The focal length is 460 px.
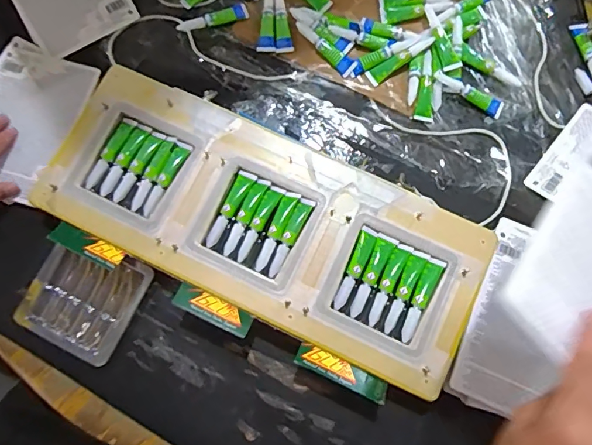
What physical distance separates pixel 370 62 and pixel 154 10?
25.9cm

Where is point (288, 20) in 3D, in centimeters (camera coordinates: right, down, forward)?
(-0.8, -22.7, 51.3)

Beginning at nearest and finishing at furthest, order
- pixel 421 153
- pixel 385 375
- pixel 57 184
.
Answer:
pixel 385 375 < pixel 57 184 < pixel 421 153

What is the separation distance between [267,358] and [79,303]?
0.194 metres

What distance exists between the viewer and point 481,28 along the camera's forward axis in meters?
0.515

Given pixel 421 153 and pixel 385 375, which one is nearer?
pixel 385 375

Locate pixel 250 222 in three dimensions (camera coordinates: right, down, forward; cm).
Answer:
(-4.4, 0.0, 43.9)

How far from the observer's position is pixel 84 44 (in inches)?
20.46

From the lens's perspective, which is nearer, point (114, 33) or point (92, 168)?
point (92, 168)

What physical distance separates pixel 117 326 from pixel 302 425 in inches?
7.90

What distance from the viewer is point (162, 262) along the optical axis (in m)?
0.430

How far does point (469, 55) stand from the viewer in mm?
506

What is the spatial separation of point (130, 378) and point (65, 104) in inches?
11.92

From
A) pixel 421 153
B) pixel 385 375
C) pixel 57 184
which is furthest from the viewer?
pixel 421 153

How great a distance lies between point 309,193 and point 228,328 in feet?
0.485

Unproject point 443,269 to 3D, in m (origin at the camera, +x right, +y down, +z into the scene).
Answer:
(0.137, 0.043, 0.424)

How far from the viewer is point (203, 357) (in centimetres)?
44.4

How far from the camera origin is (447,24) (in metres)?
0.510

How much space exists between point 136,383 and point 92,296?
9.5 cm

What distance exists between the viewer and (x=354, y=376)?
40.1 cm

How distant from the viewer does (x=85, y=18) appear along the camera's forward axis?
20.47 inches

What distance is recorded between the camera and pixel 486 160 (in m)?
0.488
